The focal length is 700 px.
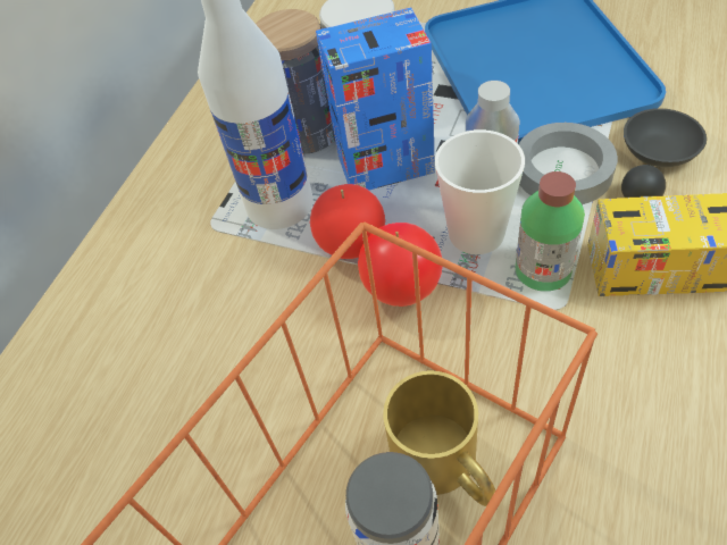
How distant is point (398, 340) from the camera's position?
2.172 ft

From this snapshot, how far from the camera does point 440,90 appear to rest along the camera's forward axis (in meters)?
0.871

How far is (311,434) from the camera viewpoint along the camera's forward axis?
61.3 centimetres

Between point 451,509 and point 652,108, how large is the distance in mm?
522

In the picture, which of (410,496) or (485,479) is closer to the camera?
(410,496)

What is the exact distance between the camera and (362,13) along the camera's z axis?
753 millimetres

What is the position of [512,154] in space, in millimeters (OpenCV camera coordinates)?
(141, -111, 660)

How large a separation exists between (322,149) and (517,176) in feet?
0.898

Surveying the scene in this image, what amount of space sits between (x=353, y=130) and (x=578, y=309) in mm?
282

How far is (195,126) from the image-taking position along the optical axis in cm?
88.1

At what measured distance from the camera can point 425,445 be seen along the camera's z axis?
59.2 cm

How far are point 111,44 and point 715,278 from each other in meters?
0.807

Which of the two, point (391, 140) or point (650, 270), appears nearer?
point (650, 270)

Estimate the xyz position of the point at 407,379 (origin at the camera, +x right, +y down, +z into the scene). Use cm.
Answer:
(3.4, 8.4, 54.9)

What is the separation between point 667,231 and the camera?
2.036ft

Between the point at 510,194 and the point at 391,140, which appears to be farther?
the point at 391,140

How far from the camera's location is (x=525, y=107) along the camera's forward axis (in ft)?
2.728
